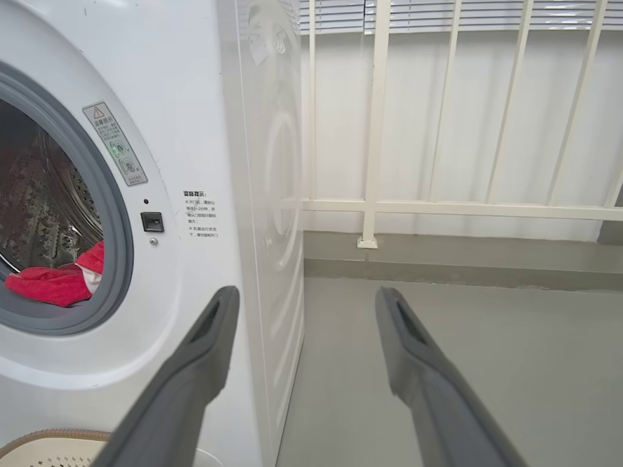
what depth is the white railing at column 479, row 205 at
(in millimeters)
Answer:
1114 millimeters.
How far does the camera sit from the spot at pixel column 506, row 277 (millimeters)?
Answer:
1086 millimeters.
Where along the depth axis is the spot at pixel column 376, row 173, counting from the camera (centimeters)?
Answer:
109.7 centimeters.
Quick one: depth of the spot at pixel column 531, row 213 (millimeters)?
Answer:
1123 millimeters.
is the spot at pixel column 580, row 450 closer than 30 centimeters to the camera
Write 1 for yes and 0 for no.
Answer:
0
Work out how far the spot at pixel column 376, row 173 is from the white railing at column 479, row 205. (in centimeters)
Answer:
34.5 centimeters.
